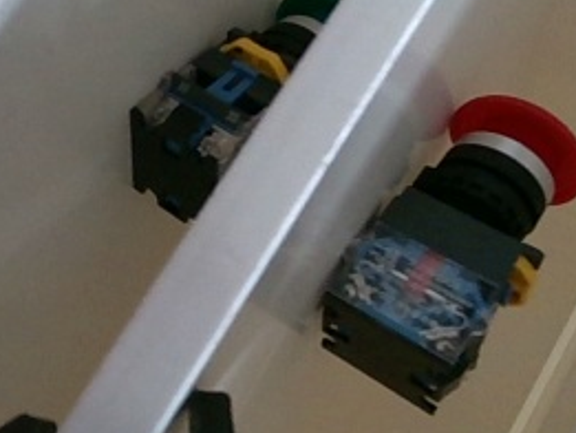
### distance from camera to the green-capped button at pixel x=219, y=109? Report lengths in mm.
234 millimetres.

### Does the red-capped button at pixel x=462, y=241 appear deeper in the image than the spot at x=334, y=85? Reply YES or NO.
YES.

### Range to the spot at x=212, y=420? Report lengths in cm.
14.8 centimetres.

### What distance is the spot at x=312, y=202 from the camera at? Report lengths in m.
0.147 metres.

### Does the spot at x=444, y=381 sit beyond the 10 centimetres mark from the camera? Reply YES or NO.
YES.

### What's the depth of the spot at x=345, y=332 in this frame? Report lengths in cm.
23.7 centimetres.

